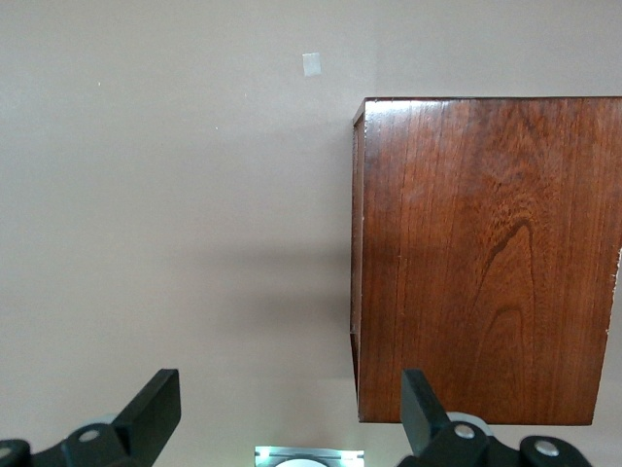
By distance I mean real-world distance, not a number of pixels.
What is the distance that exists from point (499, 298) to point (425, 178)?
0.479ft

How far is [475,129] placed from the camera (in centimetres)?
35.0

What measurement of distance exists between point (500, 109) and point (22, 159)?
0.668 meters

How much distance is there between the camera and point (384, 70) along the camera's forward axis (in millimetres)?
538

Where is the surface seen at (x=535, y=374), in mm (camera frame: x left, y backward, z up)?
(-237, -399, -146)

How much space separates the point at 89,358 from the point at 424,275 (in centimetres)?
59.4

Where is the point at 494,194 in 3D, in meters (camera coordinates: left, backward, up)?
(-0.174, -0.361, 0.042)

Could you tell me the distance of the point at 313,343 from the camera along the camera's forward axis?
62.8 cm

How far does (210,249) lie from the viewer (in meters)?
0.602

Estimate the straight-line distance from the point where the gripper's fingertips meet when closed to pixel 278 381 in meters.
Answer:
0.518

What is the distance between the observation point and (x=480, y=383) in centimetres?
40.3

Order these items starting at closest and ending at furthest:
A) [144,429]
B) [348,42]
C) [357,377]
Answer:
[144,429]
[357,377]
[348,42]

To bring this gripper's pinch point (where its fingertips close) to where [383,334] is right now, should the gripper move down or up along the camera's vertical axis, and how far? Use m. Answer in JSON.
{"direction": "down", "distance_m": 0.039}

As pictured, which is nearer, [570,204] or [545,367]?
[570,204]

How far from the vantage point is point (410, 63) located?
535 millimetres

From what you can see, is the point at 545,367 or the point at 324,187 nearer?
the point at 545,367

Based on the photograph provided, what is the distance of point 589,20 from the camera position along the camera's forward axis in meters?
0.517

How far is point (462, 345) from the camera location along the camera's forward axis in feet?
1.295

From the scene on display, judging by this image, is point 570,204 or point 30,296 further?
point 30,296

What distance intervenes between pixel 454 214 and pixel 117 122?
1.644ft

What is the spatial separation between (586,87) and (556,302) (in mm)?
350

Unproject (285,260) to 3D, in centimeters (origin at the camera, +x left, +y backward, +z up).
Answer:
(4.6, -60.1, -3.6)

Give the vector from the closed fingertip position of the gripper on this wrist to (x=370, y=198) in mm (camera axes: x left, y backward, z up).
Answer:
(-65, -202, 100)

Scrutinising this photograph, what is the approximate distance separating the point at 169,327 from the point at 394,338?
40.6 centimetres

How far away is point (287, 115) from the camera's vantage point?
0.555 metres

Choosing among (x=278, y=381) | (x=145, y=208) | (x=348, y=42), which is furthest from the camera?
(x=278, y=381)

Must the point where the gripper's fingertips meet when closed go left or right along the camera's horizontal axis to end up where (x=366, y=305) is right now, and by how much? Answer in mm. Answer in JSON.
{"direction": "right", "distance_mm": 65}
